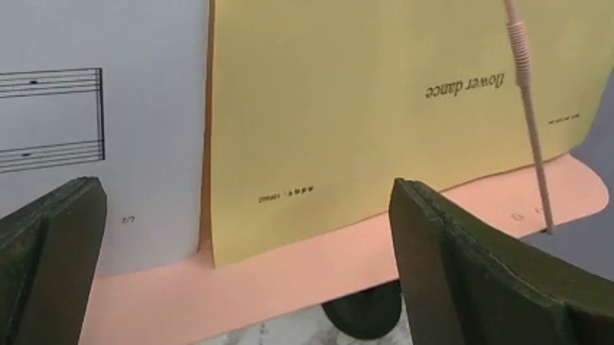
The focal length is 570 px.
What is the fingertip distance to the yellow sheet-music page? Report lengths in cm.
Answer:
6.3
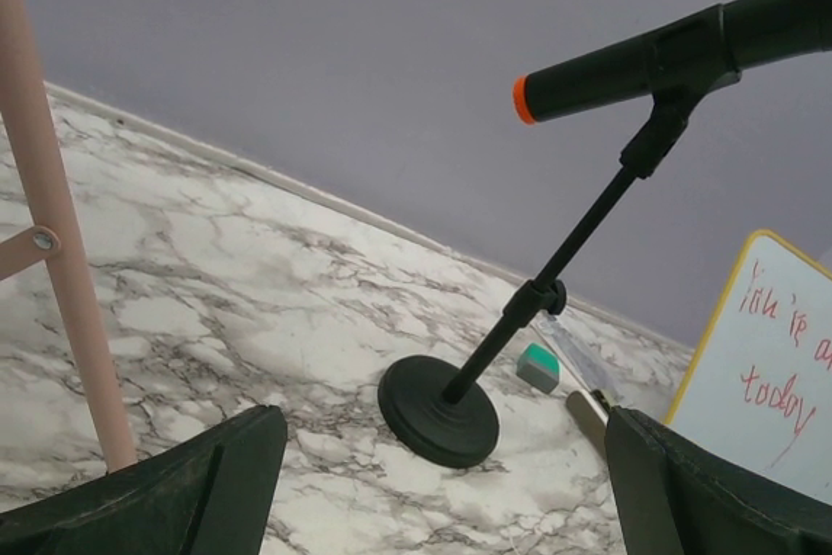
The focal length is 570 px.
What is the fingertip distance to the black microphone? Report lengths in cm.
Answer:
28.0
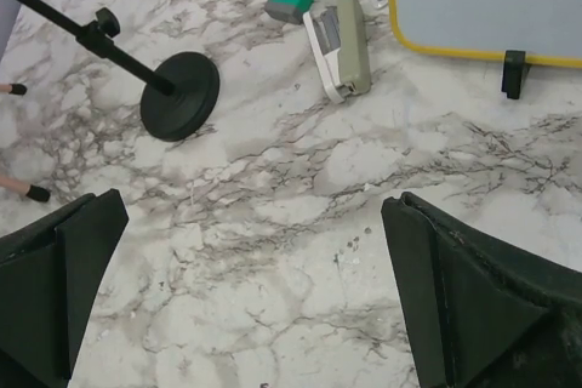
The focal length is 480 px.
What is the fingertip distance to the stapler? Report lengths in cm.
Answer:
32.8
